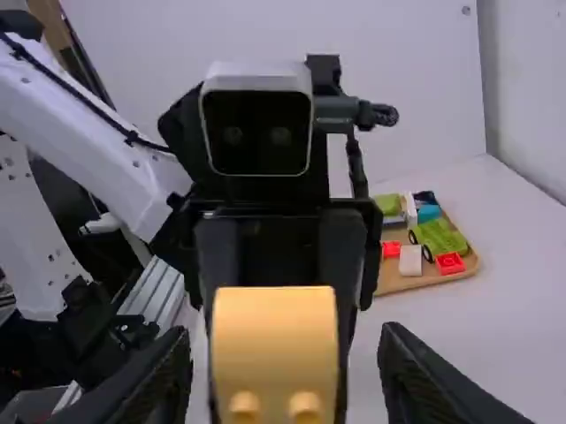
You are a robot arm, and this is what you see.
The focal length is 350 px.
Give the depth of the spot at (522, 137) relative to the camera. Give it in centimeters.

67.7 centimeters

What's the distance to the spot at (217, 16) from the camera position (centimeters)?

68.3 centimeters

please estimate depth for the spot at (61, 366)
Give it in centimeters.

40.5 centimeters

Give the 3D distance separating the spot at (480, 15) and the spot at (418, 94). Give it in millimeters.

177 millimeters

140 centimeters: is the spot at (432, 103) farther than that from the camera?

No

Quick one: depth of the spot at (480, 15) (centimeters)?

67.1 centimeters

